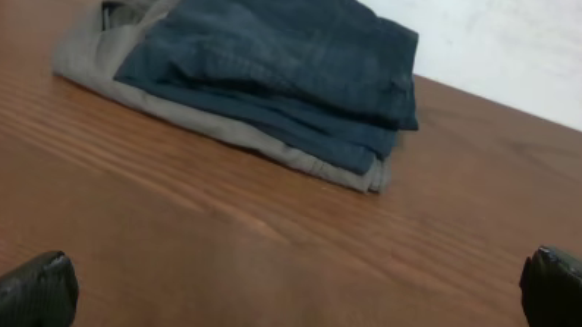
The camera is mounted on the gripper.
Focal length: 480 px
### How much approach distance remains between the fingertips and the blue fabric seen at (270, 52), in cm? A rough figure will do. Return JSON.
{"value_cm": 30}

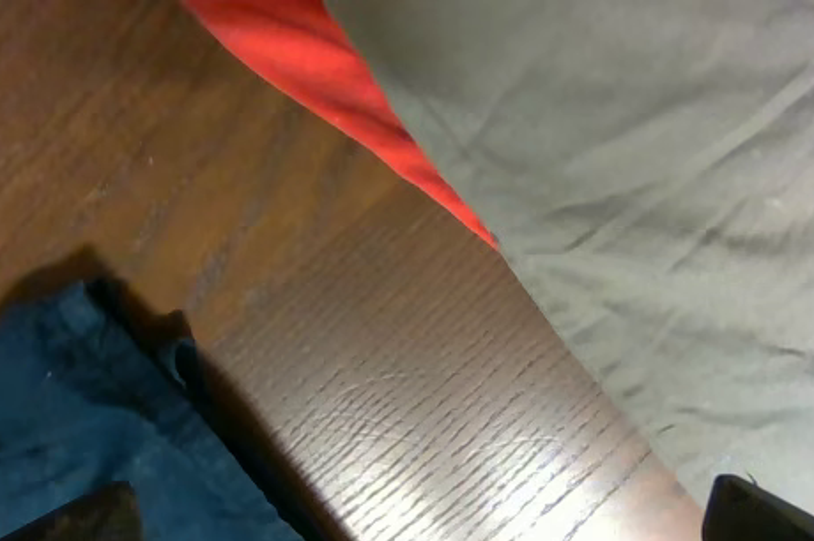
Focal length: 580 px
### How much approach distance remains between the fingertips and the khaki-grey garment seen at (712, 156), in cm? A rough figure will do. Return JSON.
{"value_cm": 13}

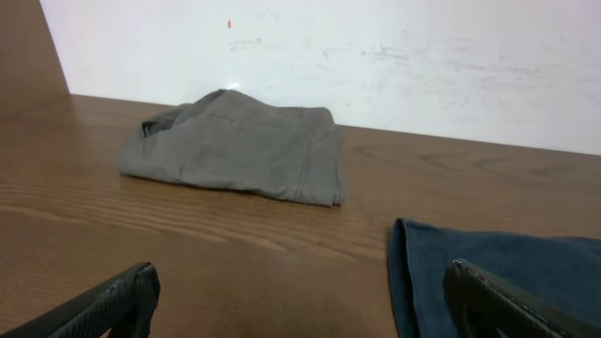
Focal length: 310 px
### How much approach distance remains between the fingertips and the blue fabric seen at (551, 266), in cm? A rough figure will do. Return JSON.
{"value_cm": 16}

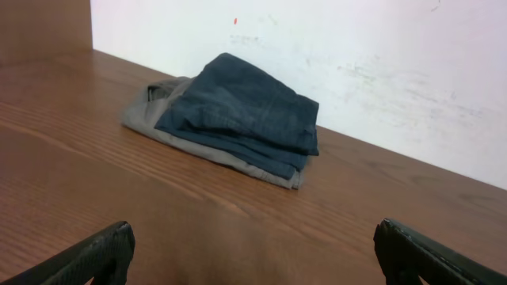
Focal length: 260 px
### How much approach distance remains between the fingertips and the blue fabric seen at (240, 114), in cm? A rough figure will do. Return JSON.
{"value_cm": 30}

